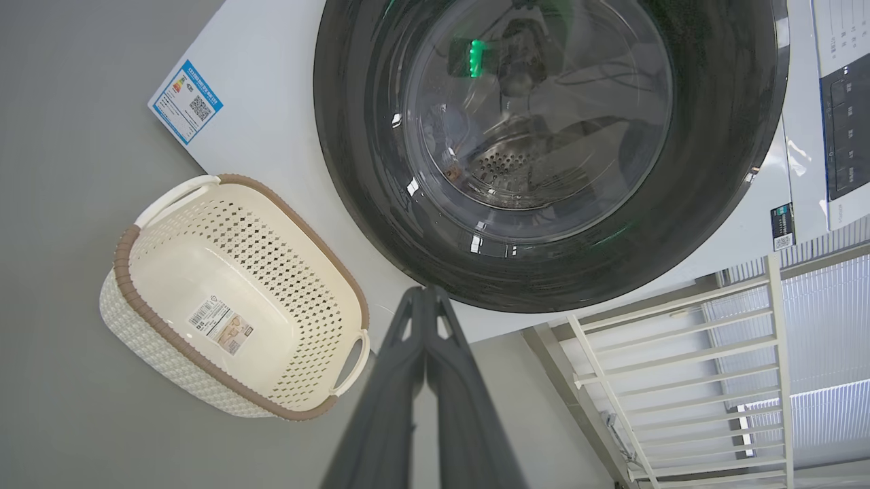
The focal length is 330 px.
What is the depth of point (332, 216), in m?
0.477
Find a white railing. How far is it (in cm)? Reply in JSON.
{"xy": [679, 353], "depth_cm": 129.0}
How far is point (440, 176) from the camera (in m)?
0.433
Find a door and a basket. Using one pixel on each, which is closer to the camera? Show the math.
Door: at (714, 170), depth ≈ 31.1 cm
Basket: at (126, 252), depth ≈ 27.7 cm
Compare the depths: 27.7 < 31.1
Closer to the camera: basket
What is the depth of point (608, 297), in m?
0.404
